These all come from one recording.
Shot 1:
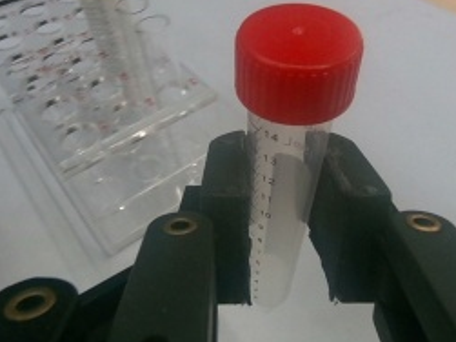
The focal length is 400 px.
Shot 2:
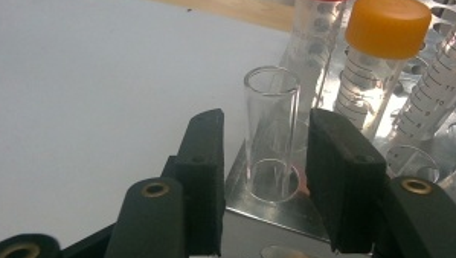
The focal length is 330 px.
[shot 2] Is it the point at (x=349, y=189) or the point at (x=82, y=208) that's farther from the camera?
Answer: The point at (x=82, y=208)
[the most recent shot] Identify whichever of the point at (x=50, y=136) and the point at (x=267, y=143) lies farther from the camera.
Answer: The point at (x=50, y=136)
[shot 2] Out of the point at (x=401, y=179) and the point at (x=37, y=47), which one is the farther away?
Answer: The point at (x=37, y=47)
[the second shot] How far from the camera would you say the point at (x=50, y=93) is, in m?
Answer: 0.255 m
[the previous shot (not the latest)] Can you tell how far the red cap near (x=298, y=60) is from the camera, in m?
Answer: 0.050 m
